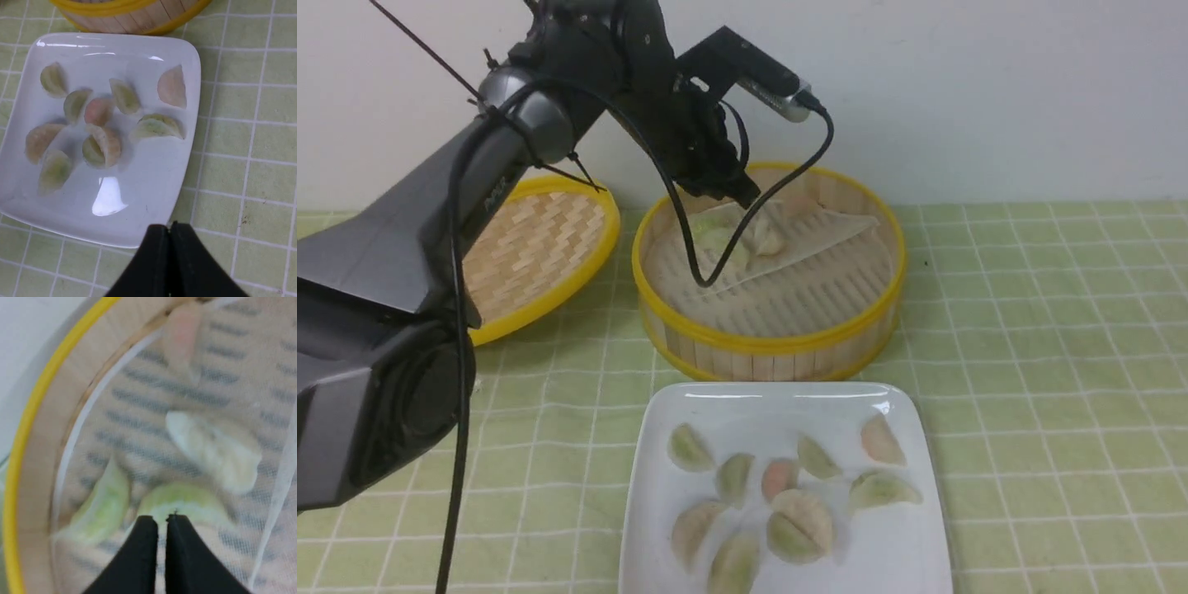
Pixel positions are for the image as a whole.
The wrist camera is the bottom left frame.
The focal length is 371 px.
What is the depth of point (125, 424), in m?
0.217
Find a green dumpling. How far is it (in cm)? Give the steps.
Pixel: (184, 502)
Endpoints: (140, 503), (224, 506)
Size in pixels = √((224 - 140)² + (506 - 503)²) = 84 px
Real size ≈ 4.6 cm
Distance = focal length × real size / size in pixels = 371 × 4.6 / 84 = 20.3 cm
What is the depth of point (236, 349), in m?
0.215
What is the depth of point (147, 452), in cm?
21.2
